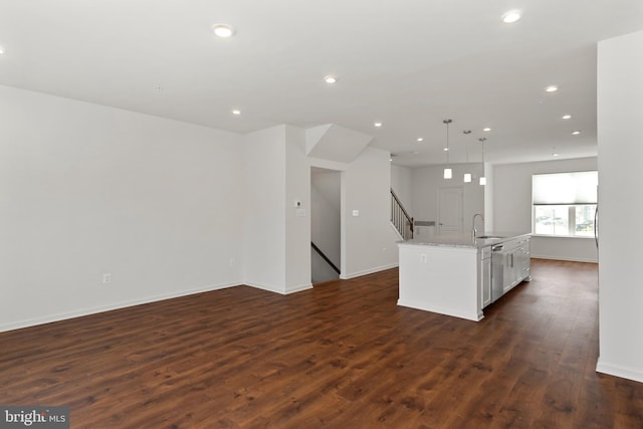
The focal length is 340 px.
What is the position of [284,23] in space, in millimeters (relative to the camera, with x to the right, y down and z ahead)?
(-289, -1502, 2680)

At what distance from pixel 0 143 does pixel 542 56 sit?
599 cm

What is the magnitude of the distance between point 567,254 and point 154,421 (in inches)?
420

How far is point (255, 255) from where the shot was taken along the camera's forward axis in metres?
6.33

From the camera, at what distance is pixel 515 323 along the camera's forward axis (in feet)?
14.0

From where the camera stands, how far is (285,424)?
2.23m

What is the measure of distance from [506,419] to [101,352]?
11.9 ft

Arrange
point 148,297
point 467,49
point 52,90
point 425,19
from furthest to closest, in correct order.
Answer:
point 148,297
point 52,90
point 467,49
point 425,19

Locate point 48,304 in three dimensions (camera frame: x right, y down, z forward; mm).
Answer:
(-3464, 1148, 4324)

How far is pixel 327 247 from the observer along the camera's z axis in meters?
8.77

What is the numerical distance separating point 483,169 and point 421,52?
719 centimetres

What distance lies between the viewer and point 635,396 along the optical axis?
2561 millimetres

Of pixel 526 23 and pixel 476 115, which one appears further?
pixel 476 115

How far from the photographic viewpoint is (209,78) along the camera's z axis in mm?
3809

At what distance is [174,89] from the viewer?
13.6ft

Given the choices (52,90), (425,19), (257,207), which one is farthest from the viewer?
(257,207)

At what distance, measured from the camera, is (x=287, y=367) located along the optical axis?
3.06 metres

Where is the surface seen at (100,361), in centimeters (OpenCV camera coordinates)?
(-208, 138, 321)

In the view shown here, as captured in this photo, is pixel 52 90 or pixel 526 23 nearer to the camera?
pixel 526 23

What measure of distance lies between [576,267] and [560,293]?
333 cm

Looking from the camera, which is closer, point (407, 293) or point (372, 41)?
point (372, 41)

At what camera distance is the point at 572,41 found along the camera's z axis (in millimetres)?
2990

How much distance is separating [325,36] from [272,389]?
9.58 feet
